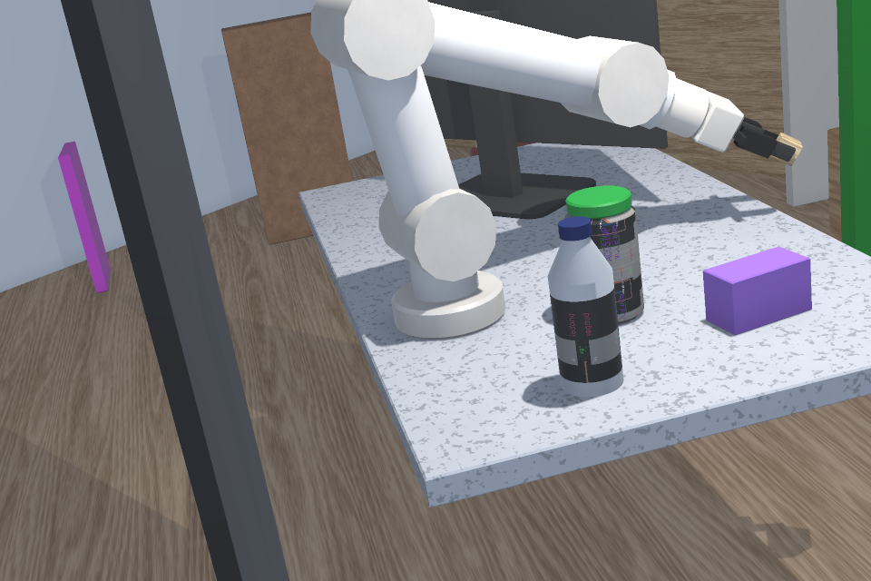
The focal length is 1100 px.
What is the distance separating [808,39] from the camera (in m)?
3.533

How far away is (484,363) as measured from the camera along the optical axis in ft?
3.732

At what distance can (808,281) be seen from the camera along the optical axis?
1.124m

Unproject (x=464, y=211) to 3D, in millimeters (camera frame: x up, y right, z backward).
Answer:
(85, 31, -1175)

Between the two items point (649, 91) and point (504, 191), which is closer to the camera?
point (649, 91)

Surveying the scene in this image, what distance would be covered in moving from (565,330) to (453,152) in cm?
416.5

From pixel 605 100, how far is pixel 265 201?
3017 millimetres

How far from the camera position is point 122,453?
2786 millimetres

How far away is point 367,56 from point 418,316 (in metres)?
0.290

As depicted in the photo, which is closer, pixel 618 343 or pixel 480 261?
pixel 618 343

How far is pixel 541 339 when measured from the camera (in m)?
1.170

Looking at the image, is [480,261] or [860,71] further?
[860,71]

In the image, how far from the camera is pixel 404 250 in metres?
1.204

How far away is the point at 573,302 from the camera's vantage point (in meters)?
1.001

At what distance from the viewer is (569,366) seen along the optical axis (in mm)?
1032

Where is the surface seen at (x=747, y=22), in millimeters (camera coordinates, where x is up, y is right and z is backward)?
(956, 1112, -3917)

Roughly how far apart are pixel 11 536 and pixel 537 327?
175.0 centimetres
